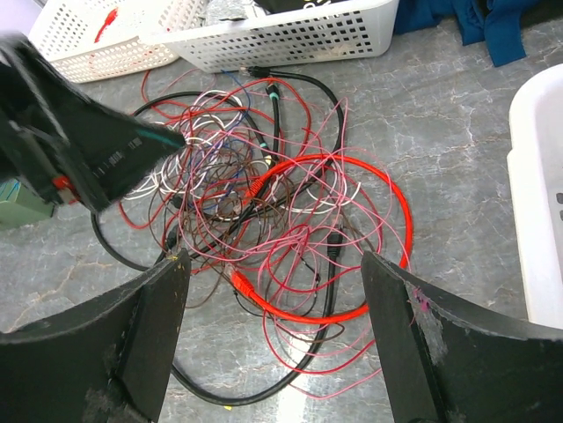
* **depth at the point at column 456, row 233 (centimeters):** 30.8
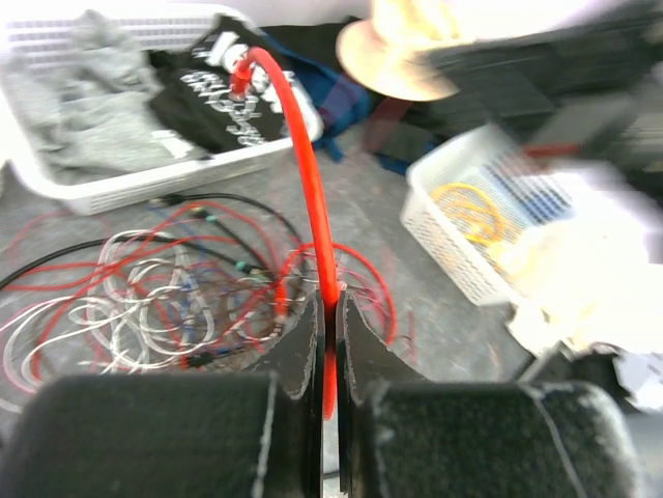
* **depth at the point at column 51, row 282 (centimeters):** 43.1
